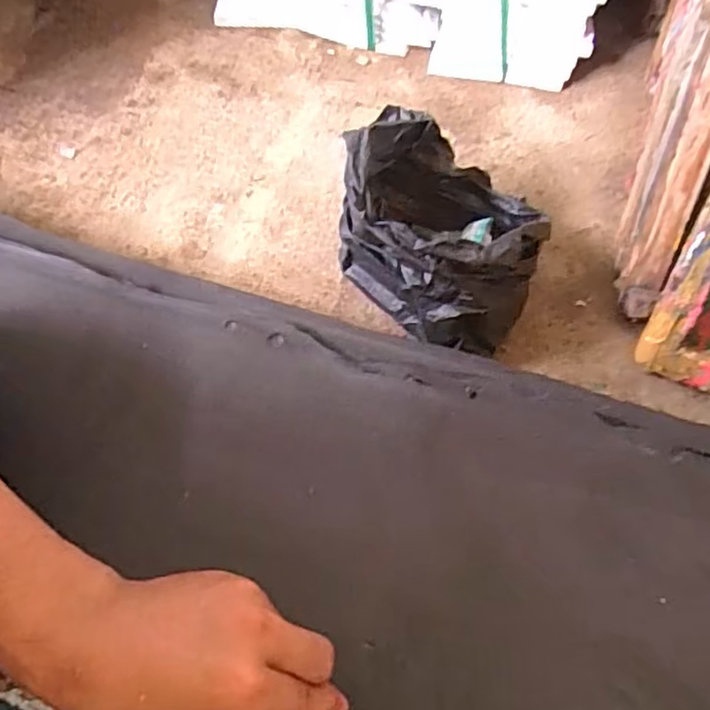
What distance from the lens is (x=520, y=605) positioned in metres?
0.401

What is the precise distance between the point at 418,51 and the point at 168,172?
30.9 cm

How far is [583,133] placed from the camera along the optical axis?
0.644m

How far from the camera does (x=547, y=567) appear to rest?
40.6 cm

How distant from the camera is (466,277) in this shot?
17.99 inches

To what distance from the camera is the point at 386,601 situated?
1.353 ft

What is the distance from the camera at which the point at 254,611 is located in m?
0.349

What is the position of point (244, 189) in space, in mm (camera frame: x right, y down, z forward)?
(-108, -164, 635)

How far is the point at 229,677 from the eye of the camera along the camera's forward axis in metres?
0.323

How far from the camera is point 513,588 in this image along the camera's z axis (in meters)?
0.405

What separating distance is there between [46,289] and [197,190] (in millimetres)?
183

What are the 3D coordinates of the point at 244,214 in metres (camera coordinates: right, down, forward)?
(-0.105, -0.136, 0.619)

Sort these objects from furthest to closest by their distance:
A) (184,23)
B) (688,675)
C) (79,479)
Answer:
1. (184,23)
2. (79,479)
3. (688,675)

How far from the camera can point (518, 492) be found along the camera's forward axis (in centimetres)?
42.3

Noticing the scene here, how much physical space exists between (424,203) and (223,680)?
387 millimetres

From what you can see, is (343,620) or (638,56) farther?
(638,56)

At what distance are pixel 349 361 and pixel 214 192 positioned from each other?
267mm

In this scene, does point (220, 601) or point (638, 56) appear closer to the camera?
point (220, 601)

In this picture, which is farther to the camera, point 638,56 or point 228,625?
point 638,56

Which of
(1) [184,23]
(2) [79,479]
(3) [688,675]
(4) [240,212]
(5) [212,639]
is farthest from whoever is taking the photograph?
(1) [184,23]

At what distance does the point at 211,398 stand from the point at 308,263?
0.582 ft

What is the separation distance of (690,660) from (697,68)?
390 millimetres

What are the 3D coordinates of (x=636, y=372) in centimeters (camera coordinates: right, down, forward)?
(23.7, 1.4, 52.4)
